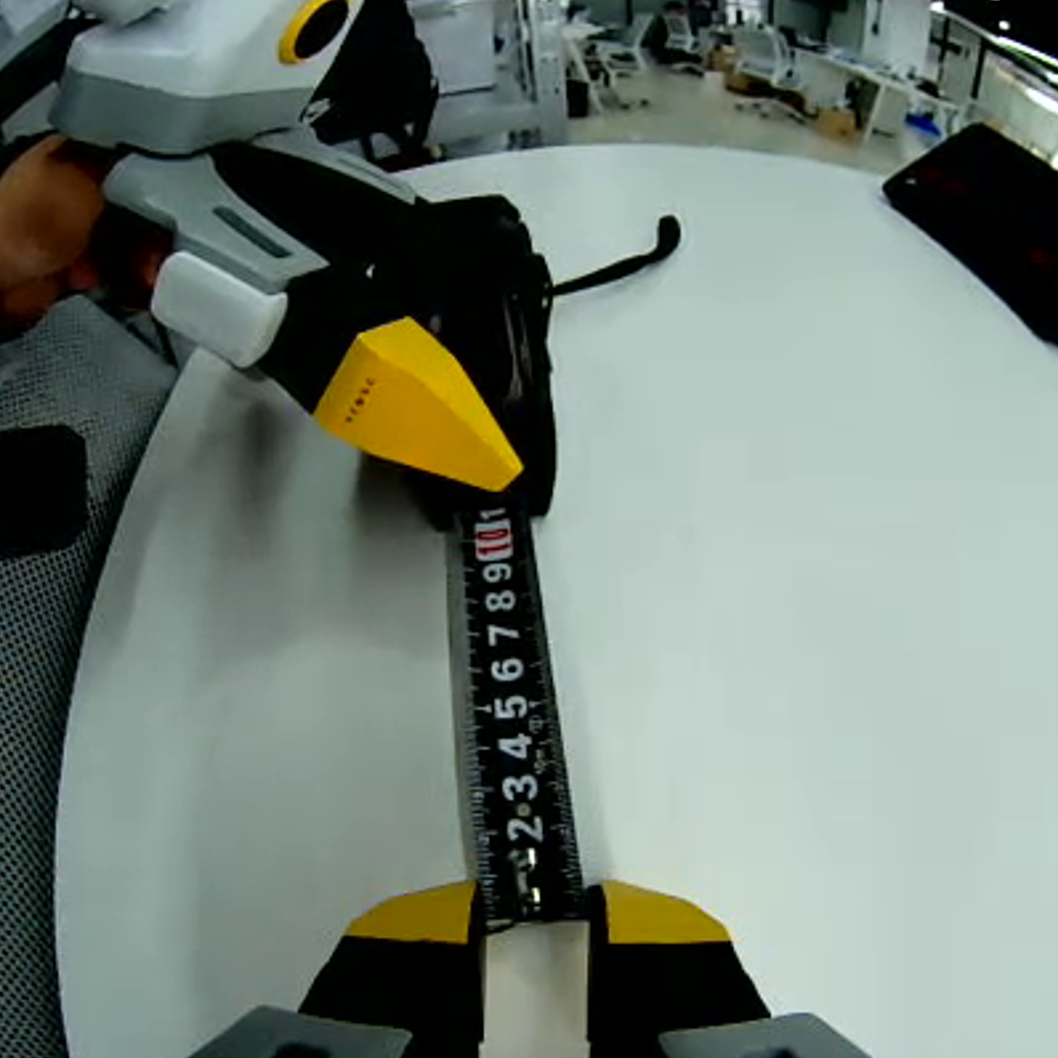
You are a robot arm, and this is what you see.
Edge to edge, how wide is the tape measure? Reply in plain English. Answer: Roughly 22 millimeters.
